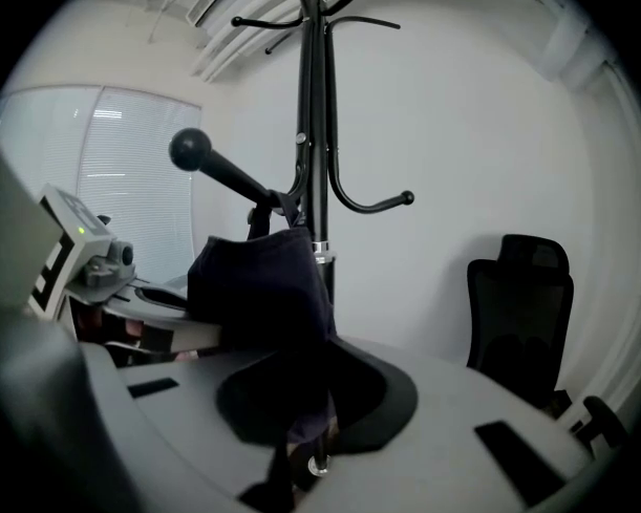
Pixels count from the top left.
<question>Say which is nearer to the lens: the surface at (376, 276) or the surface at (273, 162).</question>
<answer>the surface at (376, 276)</answer>
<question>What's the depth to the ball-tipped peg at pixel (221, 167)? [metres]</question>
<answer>0.086 meters</answer>
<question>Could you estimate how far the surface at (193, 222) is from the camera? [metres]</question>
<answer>1.263 meters</answer>
